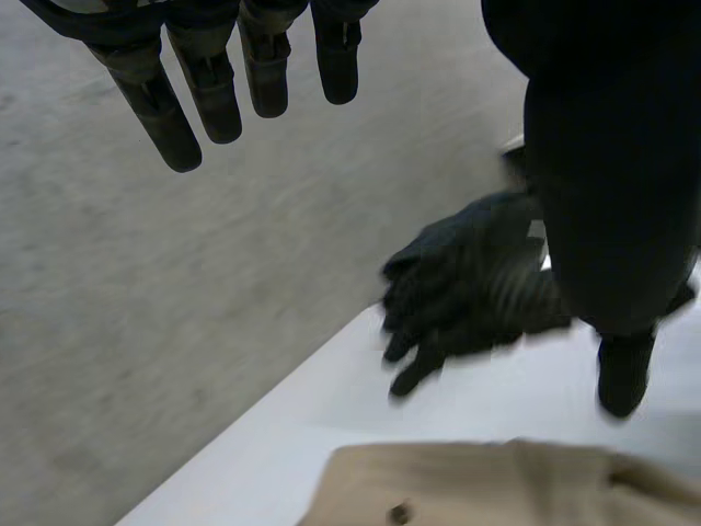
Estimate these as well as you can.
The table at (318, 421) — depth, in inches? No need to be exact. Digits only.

23

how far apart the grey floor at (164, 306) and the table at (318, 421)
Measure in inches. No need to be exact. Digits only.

12

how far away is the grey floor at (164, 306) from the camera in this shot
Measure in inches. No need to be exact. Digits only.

26

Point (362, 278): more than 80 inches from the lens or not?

No

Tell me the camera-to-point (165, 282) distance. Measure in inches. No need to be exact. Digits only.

27

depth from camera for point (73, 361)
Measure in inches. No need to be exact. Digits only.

23

